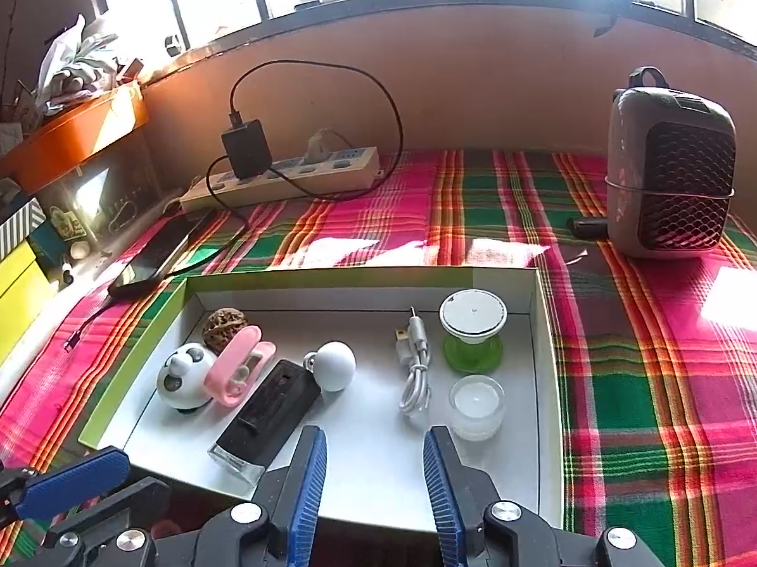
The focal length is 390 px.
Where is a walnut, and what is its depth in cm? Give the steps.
Pixel: (223, 326)
Edges: (204, 345), (238, 309)
Span in pixels = √((238 − 204)² + (345 − 309)²) = 50 px
Real span ≈ 3.2 cm
Depth = focal length × real span ÷ span in pixels = 390 × 3.2 ÷ 50 = 25.0 cm
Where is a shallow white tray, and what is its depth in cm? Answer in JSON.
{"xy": [548, 372], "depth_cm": 16.5}
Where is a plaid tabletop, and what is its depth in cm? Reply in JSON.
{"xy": [691, 397], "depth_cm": 16.3}
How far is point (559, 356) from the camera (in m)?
0.204
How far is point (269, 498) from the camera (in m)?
0.087
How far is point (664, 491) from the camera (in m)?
0.135
